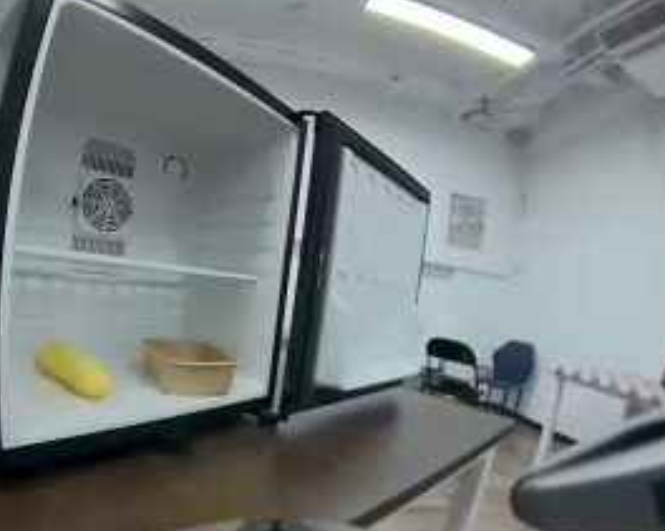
please estimate depth for the tan container Answer: 44.8 cm
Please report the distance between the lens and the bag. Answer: not in view
Give the depth of the spot at (500, 195) relative to the camera. Answer: 415.8 cm
What distance is the spot at (472, 119) from the camera at? Answer: 401.9 cm
